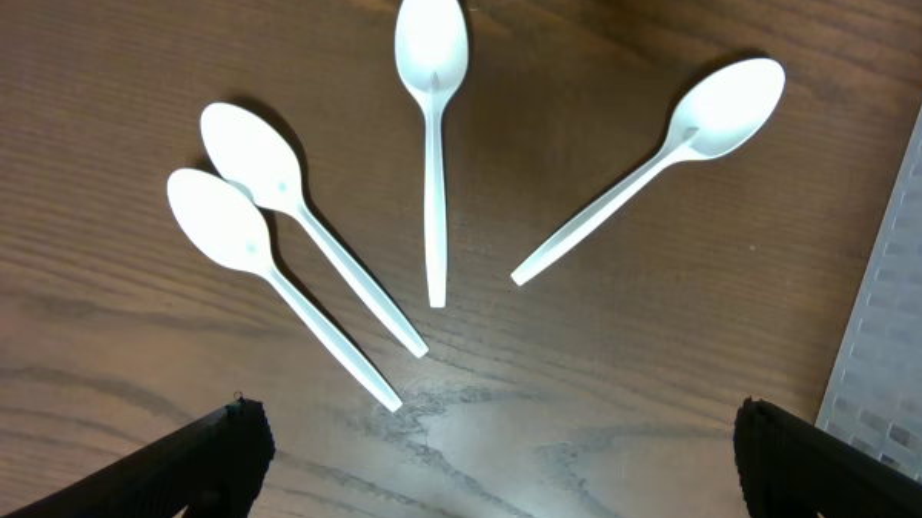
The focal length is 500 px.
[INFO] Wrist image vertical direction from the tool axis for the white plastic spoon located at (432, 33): up
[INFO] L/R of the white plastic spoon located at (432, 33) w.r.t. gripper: left
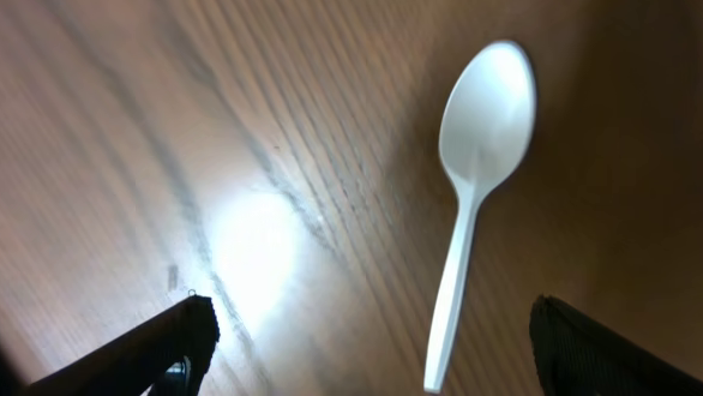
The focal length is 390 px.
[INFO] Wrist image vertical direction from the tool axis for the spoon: up
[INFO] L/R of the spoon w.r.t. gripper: right
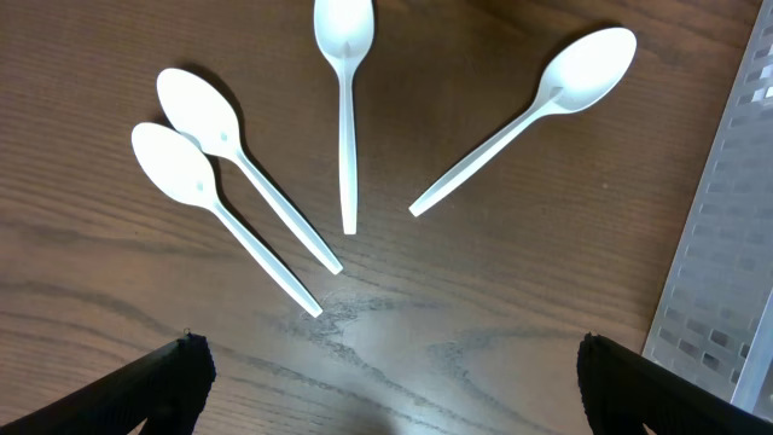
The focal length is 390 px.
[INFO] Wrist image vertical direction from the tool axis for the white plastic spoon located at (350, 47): up
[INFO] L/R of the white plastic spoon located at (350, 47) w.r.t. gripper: left
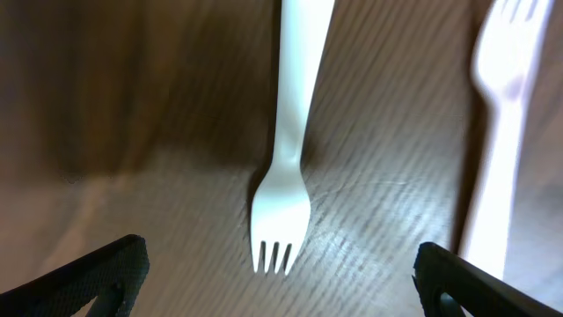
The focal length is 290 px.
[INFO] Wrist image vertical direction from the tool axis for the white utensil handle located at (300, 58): up
